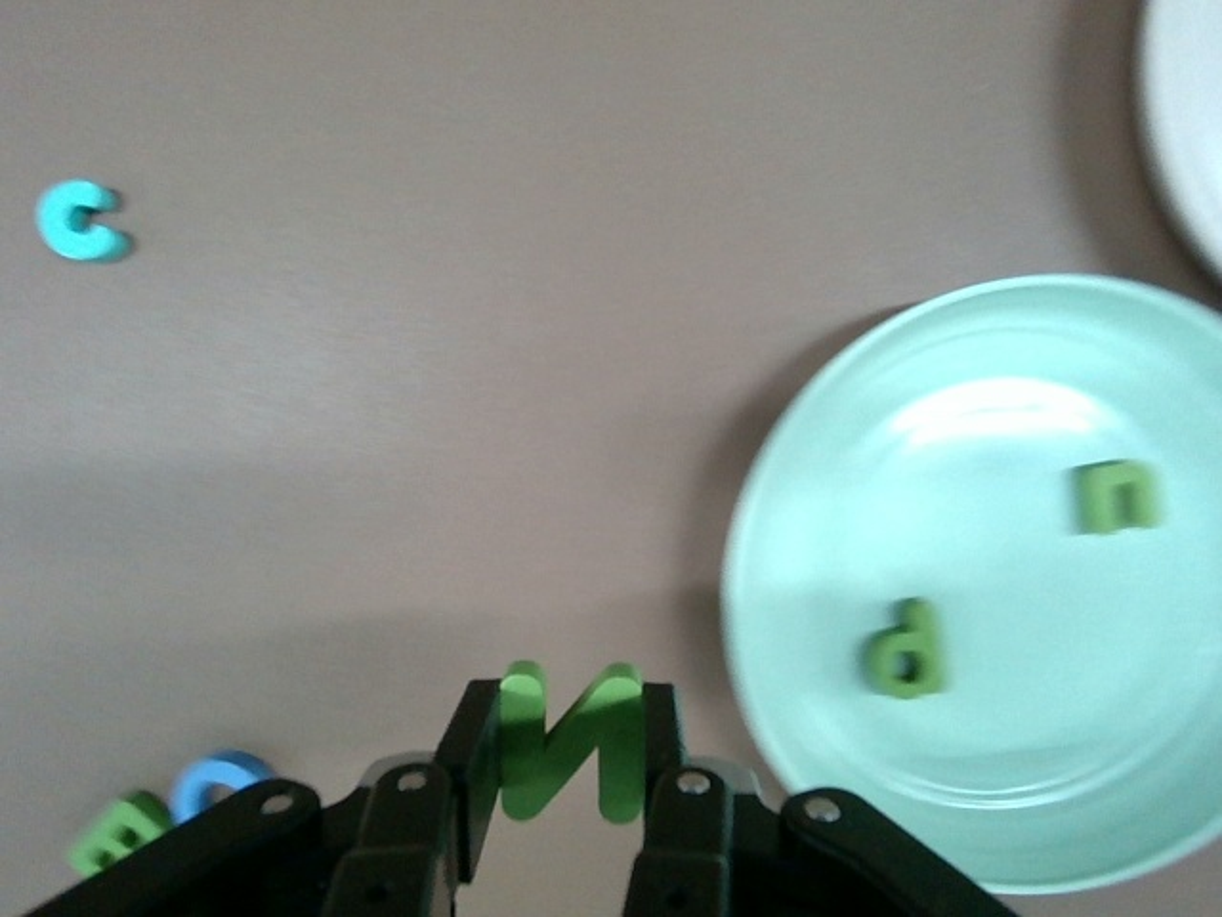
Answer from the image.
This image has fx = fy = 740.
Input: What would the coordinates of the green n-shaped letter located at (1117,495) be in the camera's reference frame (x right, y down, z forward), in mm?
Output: (169, 10, 247)
